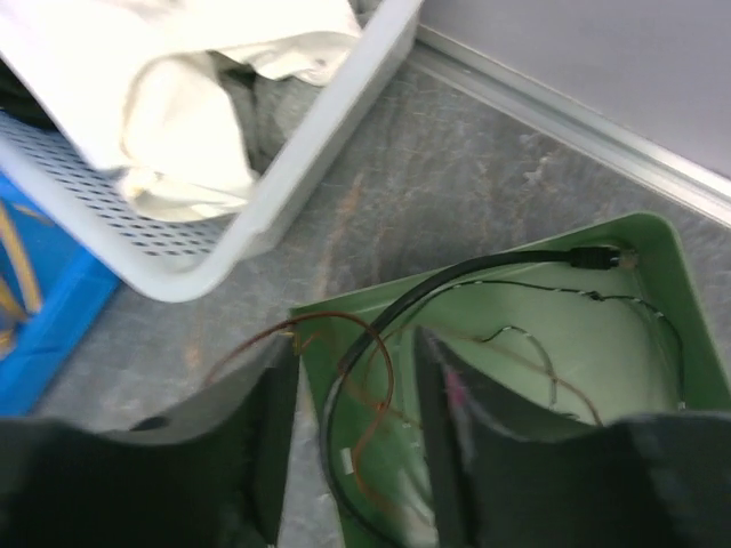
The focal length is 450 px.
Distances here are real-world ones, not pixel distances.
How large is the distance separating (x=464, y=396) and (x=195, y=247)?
235 millimetres

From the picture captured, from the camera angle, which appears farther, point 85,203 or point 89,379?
point 89,379

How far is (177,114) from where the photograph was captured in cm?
24.5

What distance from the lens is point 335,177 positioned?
1.058 ft

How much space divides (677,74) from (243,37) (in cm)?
23.3

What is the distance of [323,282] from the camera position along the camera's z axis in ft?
1.034

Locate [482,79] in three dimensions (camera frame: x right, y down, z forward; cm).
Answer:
(8.3, -13.6, 30.9)

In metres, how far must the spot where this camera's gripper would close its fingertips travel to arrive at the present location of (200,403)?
0.070

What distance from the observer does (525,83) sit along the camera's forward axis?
0.307 m

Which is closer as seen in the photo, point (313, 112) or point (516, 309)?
point (313, 112)

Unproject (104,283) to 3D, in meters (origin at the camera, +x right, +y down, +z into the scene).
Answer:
(-0.193, 0.007, 0.331)

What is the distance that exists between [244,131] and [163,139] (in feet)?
0.158

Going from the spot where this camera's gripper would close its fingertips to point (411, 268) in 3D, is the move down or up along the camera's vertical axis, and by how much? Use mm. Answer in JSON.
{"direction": "up", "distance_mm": 25}

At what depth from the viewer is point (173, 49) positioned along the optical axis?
8.94 inches

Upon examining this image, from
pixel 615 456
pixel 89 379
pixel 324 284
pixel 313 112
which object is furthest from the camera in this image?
pixel 89 379

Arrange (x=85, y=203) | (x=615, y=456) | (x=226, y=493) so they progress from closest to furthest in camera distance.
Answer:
(x=615, y=456) < (x=226, y=493) < (x=85, y=203)

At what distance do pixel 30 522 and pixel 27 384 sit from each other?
37.8 cm

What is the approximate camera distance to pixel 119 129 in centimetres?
24.4

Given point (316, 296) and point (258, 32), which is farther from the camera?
point (316, 296)

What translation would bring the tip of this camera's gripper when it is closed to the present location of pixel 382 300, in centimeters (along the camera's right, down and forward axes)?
(1.4, -0.4, 13.5)

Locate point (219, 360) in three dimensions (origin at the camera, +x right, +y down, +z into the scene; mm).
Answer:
(-106, 63, 330)

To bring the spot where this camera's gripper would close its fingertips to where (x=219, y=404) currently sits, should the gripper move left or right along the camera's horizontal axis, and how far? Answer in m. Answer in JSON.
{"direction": "left", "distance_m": 0.025}

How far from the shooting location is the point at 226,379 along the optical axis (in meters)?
0.099

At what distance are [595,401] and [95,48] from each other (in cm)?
33.4

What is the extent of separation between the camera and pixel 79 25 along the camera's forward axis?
0.223 metres

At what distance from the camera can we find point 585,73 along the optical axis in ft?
0.926

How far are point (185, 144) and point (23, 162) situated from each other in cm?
10.6
